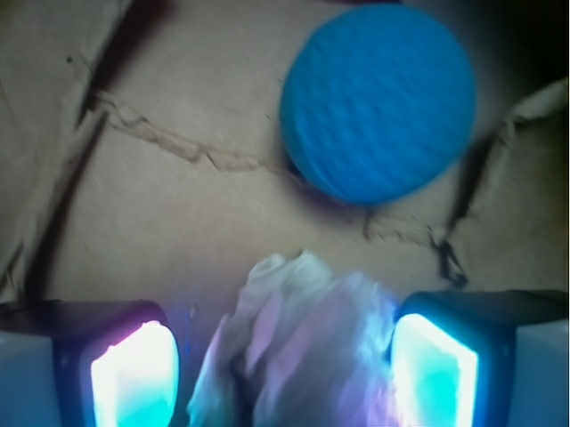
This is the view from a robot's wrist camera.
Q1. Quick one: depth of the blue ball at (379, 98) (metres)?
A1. 0.05 m or so.

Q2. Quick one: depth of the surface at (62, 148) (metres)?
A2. 0.06 m or so.

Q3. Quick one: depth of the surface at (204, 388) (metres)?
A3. 0.07 m or so.

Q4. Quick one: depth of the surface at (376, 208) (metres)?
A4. 0.08 m or so.

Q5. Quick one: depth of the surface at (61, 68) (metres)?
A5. 0.06 m or so.

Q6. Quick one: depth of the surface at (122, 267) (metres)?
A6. 0.07 m or so.

